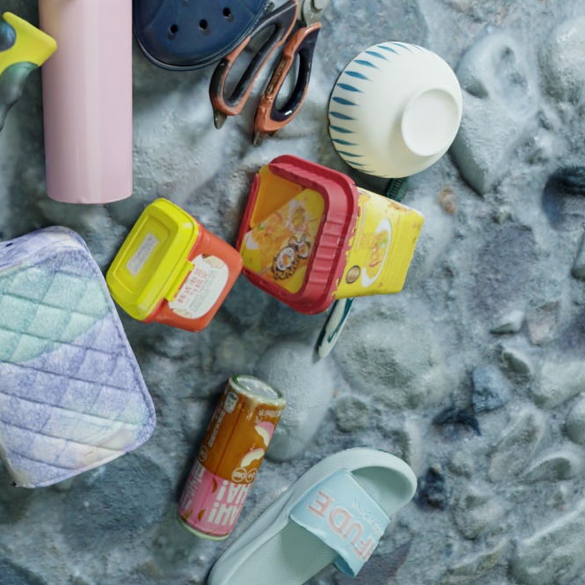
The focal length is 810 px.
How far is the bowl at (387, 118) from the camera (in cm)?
69.0
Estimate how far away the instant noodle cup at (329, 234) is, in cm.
68.5
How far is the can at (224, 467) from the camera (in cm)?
75.0
